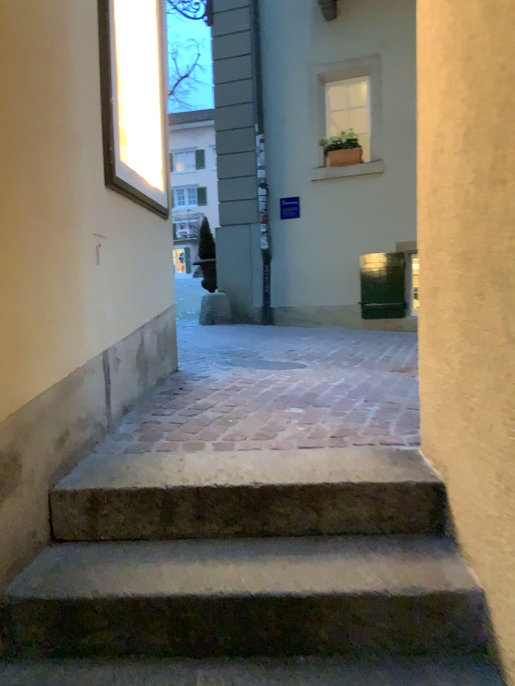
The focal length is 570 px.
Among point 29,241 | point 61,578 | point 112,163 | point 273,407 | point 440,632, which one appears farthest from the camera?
point 273,407

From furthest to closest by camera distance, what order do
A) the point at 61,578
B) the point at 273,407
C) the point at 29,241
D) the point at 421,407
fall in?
1. the point at 273,407
2. the point at 421,407
3. the point at 29,241
4. the point at 61,578

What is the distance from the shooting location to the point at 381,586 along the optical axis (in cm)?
148

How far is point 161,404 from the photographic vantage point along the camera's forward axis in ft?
9.26

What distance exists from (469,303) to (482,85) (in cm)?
51

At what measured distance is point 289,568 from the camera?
1576mm

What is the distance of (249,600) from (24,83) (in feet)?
5.39

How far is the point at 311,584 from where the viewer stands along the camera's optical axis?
4.94ft

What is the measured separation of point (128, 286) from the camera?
9.28 ft

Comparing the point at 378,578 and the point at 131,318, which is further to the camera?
the point at 131,318

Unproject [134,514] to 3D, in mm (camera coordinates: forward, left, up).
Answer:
(1837, 394, -578)

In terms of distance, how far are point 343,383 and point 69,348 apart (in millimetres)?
1712

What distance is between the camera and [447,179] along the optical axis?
62.0 inches

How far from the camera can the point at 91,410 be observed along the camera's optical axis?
2.24 metres

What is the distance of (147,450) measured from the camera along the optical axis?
85.5 inches

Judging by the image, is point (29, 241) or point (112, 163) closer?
point (29, 241)

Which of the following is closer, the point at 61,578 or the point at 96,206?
the point at 61,578

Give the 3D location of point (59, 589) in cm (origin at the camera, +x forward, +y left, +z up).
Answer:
(153, 53, -68)

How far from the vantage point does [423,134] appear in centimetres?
179

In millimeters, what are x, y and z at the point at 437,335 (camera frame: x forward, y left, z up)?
(1730, -549, 2)

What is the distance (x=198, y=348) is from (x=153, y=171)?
166 cm

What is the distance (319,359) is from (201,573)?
288cm

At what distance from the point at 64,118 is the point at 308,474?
1.51 metres
